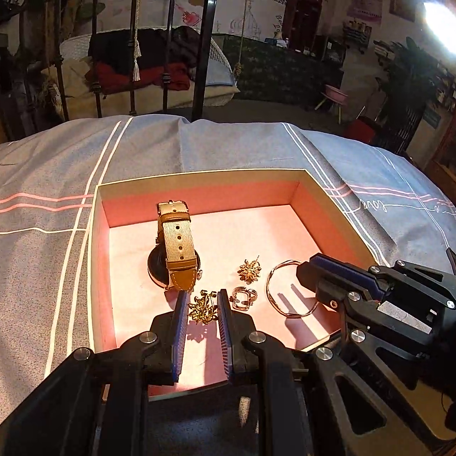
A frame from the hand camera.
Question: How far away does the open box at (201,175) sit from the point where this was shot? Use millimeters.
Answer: Approx. 174 mm.

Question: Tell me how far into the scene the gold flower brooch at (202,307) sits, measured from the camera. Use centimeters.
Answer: Approx. 12.5 cm.

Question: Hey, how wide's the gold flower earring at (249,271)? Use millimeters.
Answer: Approx. 19 mm.

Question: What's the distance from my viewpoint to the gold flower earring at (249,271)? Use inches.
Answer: Approx. 6.6 in.

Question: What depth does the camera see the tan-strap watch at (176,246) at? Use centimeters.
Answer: Approx. 12.3 cm.

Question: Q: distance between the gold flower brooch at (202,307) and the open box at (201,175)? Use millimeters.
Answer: Approx. 105 mm.

